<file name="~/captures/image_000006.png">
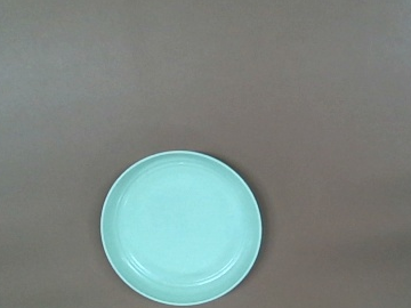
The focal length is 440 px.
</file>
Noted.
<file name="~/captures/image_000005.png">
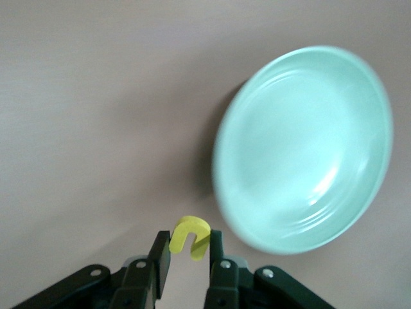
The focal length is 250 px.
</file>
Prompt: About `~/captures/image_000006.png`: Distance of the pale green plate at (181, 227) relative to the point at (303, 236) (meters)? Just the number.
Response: 0.156

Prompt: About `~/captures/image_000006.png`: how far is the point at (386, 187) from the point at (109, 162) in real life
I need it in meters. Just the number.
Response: 0.352

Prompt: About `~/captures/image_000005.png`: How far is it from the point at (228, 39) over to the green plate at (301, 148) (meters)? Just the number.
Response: 0.131

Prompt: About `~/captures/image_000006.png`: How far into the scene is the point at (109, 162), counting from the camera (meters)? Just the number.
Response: 0.568

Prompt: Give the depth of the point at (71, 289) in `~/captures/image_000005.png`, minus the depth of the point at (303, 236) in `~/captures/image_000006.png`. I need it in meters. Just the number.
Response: -0.458

